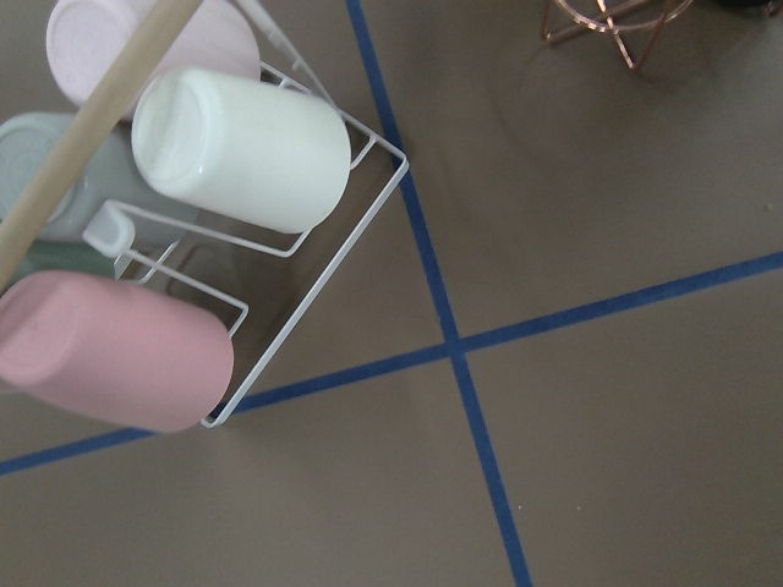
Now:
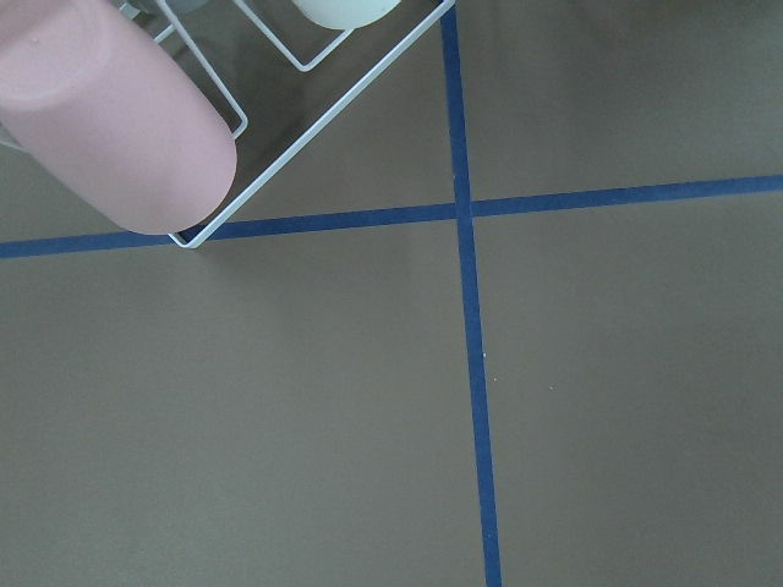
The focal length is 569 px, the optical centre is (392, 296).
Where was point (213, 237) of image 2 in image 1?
[236, 412]
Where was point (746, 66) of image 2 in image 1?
[701, 160]
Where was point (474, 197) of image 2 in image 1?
[462, 334]
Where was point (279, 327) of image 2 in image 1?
[304, 487]
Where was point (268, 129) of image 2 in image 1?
[269, 306]
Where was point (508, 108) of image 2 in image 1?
[477, 247]
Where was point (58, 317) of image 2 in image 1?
[115, 506]
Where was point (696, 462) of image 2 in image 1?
[753, 571]
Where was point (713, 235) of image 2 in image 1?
[710, 328]
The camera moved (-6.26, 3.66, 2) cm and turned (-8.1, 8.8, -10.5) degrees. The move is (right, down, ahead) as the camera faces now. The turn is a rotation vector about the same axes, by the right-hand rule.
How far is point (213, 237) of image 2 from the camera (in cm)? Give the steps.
In image 1: (236, 412)
Lens distortion: small
With the camera's turn undone = (236, 412) rotated by (8.1, -8.8, 10.5) degrees = (128, 295)
Disparity in x = 128 − 213 = -85 px
Pixels from centre = 128 − 392 = -264 px
Depth = (focal length × move right − pixels from centre × move ahead) / disparity = (569 × (-6.26) − (-264) × 2) / (-85) = (-3561.94 − (-528)) / (-85) = -3033.94 / (-85) = 35.7 cm
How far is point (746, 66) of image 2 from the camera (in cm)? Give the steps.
In image 1: (701, 160)
Lens distortion: small
With the camera's turn undone = (701, 160) rotated by (8.1, -8.8, 10.5) degrees = (630, 135)
Disparity in x = 630 − 746 = -116 px
Pixels from centre = 630 − 392 = 238 px
Depth = (focal length × move right − pixels from centre × move ahead) / disparity = (569 × (-6.26) − 238 × 2) / (-116) = (-3561.94 − 476) / (-116) = -4037.94 / (-116) = 34.8 cm
